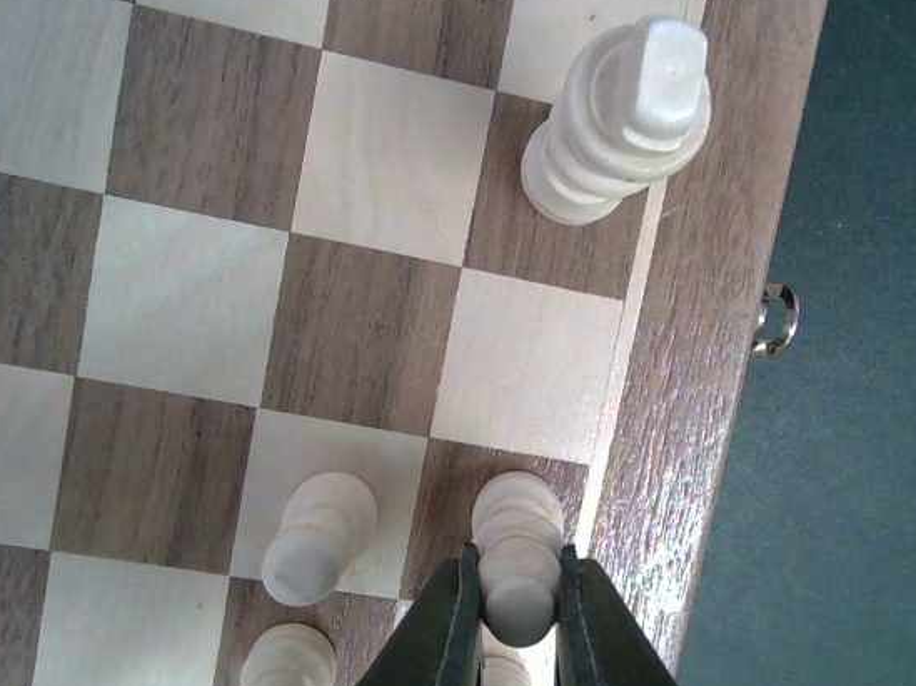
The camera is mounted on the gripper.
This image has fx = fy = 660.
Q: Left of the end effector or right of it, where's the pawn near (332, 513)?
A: Left
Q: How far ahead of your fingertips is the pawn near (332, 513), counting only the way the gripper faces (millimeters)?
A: About 10 mm
